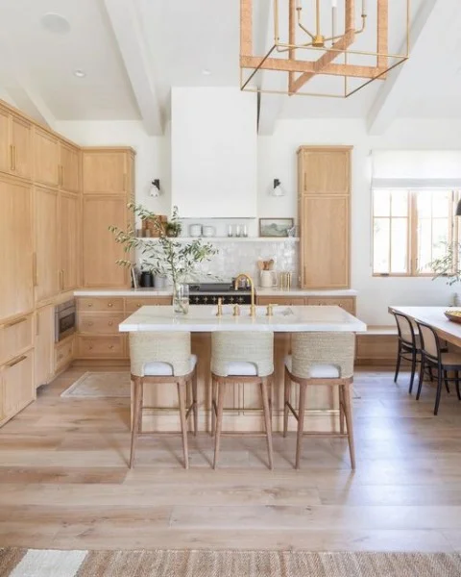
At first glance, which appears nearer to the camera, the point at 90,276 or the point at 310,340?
the point at 310,340

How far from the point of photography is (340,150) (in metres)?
5.89

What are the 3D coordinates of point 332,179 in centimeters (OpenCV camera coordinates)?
(128, -137, 593)

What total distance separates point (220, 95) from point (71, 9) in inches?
76.6

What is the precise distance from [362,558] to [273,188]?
4822 millimetres

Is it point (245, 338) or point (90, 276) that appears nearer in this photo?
point (245, 338)

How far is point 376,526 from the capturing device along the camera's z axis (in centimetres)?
246

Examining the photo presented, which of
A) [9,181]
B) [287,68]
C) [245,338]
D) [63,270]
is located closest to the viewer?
[287,68]

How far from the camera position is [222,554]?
2242mm

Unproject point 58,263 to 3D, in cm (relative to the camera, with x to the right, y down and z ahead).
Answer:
(-190, -27, 520)

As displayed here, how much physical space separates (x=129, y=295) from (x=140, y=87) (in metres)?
2.37

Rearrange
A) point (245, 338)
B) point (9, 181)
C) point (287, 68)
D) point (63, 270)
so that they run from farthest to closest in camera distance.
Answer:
1. point (63, 270)
2. point (9, 181)
3. point (245, 338)
4. point (287, 68)

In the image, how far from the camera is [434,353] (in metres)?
4.22

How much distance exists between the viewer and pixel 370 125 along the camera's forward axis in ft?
20.0

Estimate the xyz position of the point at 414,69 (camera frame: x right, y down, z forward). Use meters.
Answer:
(1.92, -2.28, 4.93)

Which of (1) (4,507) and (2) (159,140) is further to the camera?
(2) (159,140)

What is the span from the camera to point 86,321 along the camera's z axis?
18.8ft

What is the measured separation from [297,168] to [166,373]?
13.2ft

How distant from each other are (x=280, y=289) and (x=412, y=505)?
3.45m

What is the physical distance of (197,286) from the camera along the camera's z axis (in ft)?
19.7

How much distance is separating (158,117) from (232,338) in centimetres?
389

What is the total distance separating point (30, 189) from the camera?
440 centimetres

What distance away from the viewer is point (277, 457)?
3.25 m
